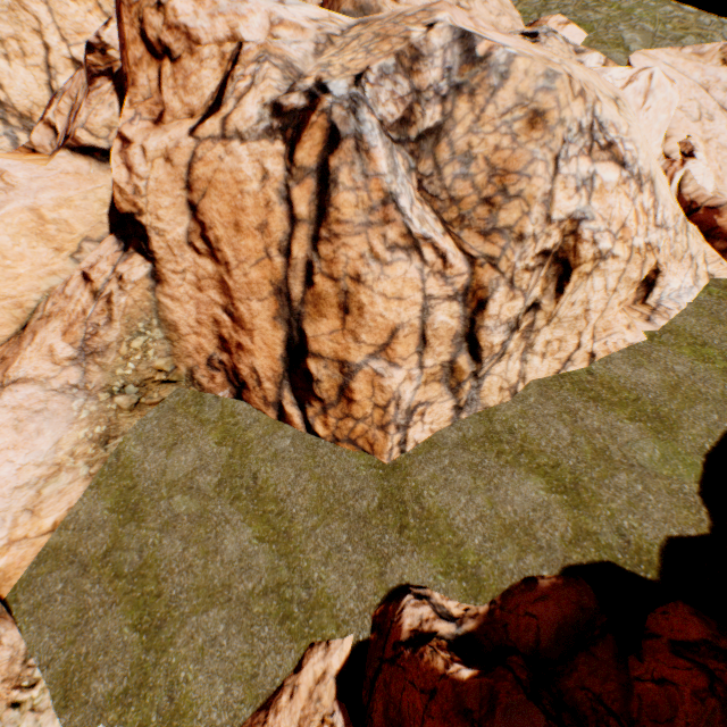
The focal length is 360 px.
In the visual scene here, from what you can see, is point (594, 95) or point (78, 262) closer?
point (594, 95)

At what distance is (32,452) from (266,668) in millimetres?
7786

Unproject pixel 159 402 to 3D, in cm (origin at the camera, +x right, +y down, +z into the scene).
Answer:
(-634, 122, 1130)

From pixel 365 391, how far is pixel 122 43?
11371 millimetres

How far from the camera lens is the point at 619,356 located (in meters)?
10.5

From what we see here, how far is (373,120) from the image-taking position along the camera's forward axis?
7359 mm

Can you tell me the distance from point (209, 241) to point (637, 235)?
415 inches

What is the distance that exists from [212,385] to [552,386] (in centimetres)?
991

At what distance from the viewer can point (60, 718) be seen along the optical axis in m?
7.03

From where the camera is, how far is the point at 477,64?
24.8ft

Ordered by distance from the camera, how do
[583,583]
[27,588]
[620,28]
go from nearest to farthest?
[583,583], [27,588], [620,28]

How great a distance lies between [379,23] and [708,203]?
12.6m

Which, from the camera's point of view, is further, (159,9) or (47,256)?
(47,256)

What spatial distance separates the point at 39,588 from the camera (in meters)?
8.60

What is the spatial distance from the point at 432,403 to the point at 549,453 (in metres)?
3.10

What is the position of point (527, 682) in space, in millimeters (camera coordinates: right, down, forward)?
(2704, 5249, 5988)

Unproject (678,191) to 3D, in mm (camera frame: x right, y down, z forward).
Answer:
(11395, -6221, 13141)

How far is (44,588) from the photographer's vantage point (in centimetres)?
859

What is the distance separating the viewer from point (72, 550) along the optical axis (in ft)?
29.7

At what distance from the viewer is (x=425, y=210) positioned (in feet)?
26.8

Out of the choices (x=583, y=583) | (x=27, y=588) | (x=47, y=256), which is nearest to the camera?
(x=583, y=583)

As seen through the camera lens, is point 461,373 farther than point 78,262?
No

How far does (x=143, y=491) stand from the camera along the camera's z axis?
974cm
